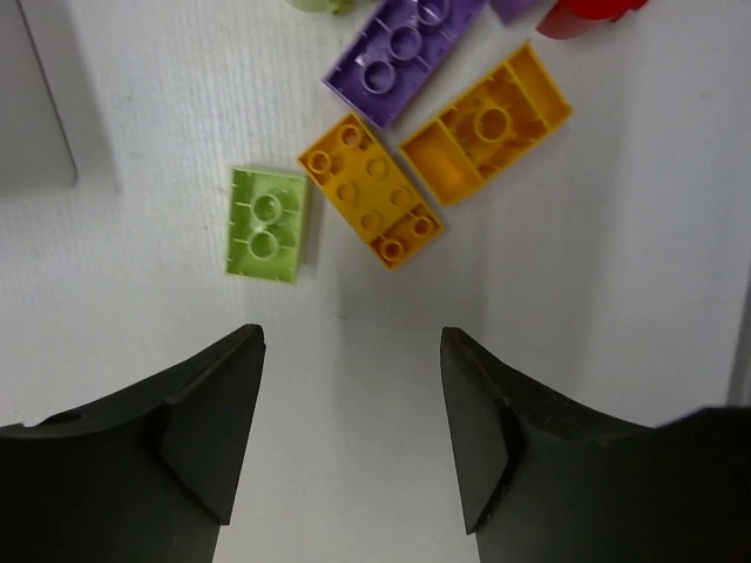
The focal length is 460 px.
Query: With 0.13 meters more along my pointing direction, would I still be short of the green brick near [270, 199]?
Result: No
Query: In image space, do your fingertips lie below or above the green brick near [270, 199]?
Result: Below
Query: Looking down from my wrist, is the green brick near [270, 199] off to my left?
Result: Yes
